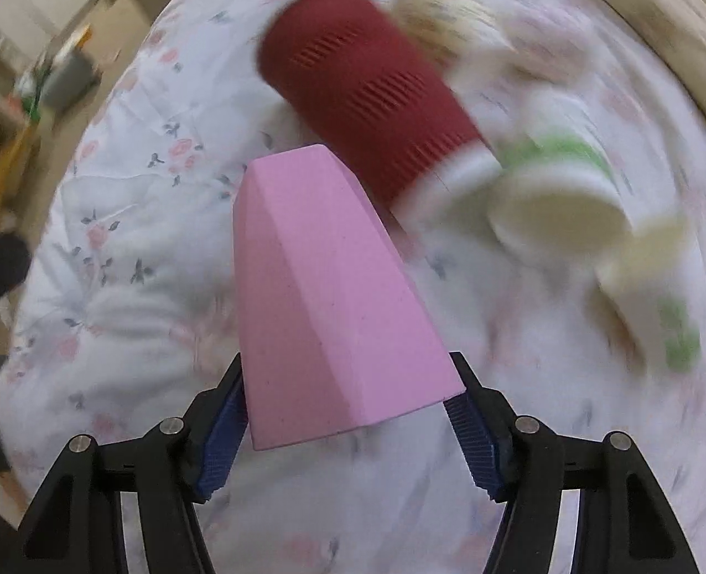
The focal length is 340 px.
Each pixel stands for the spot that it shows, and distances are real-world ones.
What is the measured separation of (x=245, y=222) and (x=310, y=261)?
0.03 m

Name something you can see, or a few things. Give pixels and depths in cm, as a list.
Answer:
- red cup (369, 97): 13.8 cm
- pink faceted cup (330, 302): 9.0 cm

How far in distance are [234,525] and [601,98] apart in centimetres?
41.1

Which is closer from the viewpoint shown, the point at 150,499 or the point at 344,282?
the point at 150,499

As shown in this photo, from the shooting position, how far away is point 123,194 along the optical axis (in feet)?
0.68

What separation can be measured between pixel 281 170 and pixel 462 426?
0.337 feet

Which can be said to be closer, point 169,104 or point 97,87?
point 169,104

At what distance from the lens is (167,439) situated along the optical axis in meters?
0.07

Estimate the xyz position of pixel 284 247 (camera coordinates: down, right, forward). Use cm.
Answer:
(-1.1, -2.0, 9.8)

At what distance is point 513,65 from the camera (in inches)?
7.72

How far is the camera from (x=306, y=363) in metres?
0.09

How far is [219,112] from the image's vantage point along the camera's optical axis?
0.21 metres

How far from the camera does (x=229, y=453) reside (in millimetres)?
82

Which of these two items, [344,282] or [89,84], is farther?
[89,84]

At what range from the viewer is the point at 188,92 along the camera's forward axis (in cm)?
22.0

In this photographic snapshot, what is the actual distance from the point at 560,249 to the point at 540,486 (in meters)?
0.15

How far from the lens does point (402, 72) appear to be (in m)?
0.14

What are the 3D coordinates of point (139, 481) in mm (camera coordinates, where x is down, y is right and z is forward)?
(41, -44, 52)
